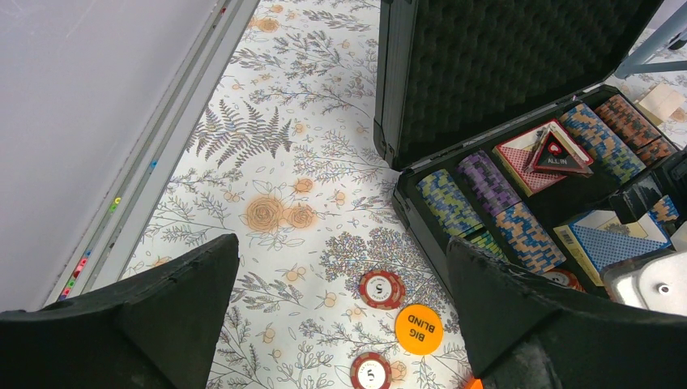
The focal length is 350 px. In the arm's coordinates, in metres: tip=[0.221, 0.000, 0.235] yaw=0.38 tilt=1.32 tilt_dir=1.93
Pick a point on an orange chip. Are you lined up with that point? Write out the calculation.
Orange chip: at (417, 328)
Going straight down, the gripper lands at: (326, 312)
Error right in the image ~ 0.092 m
Error up in the image ~ -0.016 m
Image right, in the arm's axes = (cos(yaw), sin(yaw)) = (cos(0.38), sin(0.38)) = (0.929, 0.371)
Image up, in the arm's axes = (-sin(yaw), cos(yaw)) = (-0.371, 0.929)
Move = error right * image right + error up * image up = 0.092 * (0.929, 0.371) + (-0.016) * (-0.371, 0.929) = (0.091, 0.019) m
New position = tip + move = (0.221, 0.000) + (0.091, 0.019) = (0.312, 0.019) m
Distance to move = sqrt(0.091**2 + 0.019**2) = 0.093 m
Lined up (within 0.02 m)? 0.093 >= 0.02, so no
